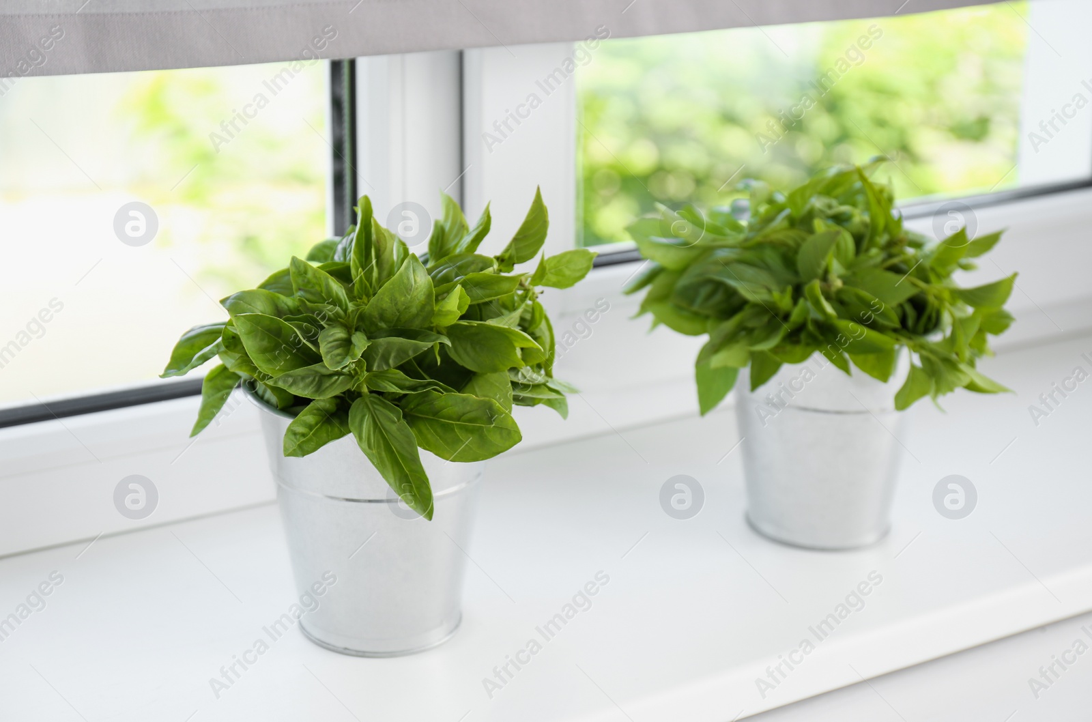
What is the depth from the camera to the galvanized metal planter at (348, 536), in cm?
138.5
